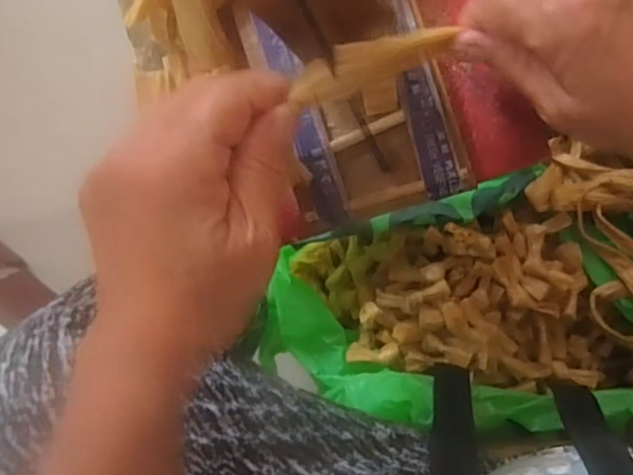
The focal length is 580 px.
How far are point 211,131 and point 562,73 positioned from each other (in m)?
0.13

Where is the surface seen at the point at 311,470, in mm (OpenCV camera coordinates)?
(0, 144, 370)

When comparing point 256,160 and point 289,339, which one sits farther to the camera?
point 289,339

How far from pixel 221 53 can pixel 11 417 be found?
207mm

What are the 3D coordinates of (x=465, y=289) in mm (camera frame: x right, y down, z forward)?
(150, 51, 561)

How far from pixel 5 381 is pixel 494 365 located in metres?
0.39

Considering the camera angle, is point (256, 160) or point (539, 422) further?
point (539, 422)

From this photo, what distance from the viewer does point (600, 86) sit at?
0.663ft

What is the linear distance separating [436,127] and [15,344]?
0.26 meters

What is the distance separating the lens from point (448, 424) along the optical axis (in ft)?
1.39

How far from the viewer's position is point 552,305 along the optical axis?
1.771ft

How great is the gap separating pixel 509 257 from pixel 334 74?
1.220ft

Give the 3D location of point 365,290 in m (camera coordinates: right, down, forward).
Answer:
(0.052, 0.053, 0.589)

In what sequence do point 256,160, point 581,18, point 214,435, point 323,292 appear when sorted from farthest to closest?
point 323,292
point 214,435
point 256,160
point 581,18

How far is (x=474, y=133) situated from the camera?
285 millimetres

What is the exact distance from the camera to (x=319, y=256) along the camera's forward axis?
627mm

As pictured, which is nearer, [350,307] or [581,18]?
[581,18]

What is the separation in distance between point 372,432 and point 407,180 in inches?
8.08

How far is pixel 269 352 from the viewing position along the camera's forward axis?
2.052 ft

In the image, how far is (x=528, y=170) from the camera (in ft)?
1.80

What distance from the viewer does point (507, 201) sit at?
550mm

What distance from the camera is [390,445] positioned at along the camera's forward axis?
0.41 meters

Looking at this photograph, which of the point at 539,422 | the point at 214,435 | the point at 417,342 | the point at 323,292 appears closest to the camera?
the point at 214,435
